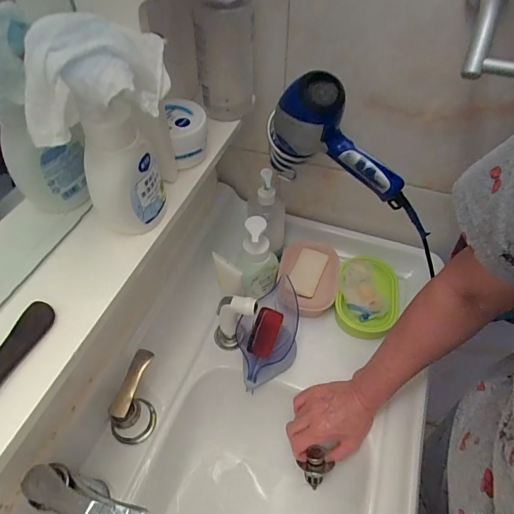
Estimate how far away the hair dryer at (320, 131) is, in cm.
52.6
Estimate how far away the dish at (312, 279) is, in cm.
70.3
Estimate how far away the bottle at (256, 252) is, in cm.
64.9
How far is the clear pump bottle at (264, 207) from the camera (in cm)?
67.2
